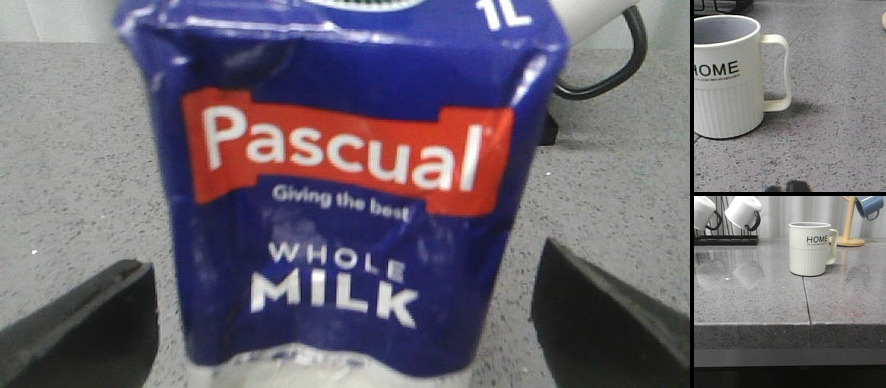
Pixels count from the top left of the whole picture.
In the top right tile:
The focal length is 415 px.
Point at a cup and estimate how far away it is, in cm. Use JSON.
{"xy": [724, 81], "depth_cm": 36.1}
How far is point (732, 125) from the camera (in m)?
0.39
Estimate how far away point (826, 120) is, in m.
0.41
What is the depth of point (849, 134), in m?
0.39
